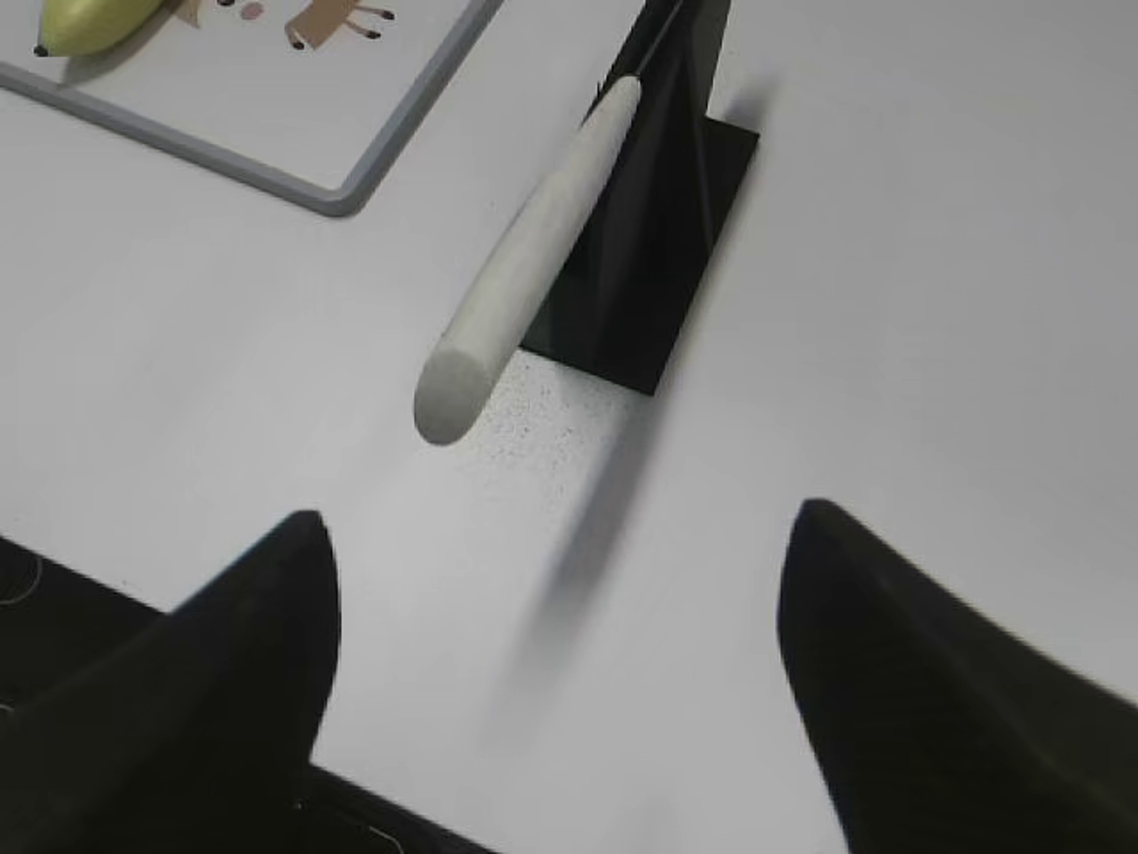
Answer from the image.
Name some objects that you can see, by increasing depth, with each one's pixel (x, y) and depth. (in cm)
1. white cylindrical stick: [459, 376]; 22.4 cm
2. black metal stand: [617, 310]; 38.6 cm
3. gray-rimmed white tray: [310, 104]; 43.6 cm

